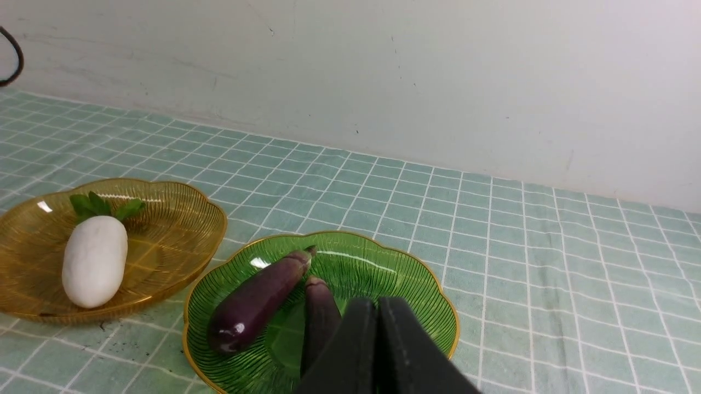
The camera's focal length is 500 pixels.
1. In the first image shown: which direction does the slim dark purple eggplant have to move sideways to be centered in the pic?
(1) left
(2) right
2
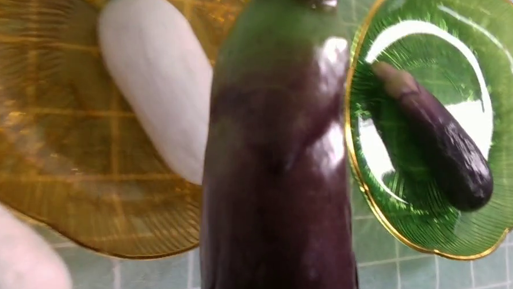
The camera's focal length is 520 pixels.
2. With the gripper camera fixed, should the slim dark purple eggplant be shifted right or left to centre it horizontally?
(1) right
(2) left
2
